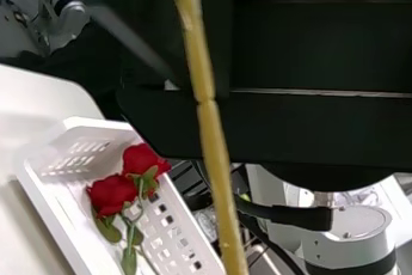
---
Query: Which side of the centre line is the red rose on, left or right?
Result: left
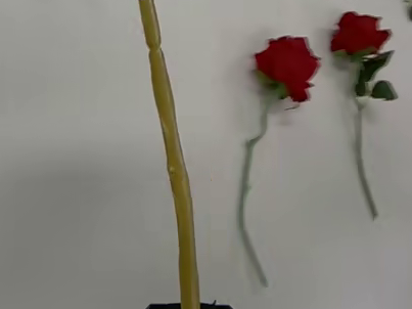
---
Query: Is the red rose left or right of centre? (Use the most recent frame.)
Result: right
